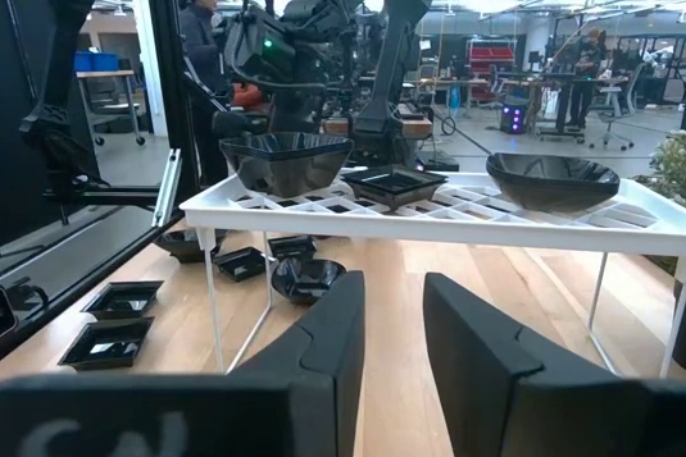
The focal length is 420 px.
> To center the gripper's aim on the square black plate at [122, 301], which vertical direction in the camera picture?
Down
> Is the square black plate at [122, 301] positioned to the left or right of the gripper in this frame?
Left
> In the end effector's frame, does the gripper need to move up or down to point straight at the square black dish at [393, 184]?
Down
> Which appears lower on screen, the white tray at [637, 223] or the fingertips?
The fingertips
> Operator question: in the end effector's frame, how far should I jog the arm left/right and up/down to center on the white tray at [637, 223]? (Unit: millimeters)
Right 172 millimeters; down 35 millimeters
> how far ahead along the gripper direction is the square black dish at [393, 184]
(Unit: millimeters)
211 millimeters
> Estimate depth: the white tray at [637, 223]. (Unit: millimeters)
269 millimeters
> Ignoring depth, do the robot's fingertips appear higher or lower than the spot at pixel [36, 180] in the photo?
Lower
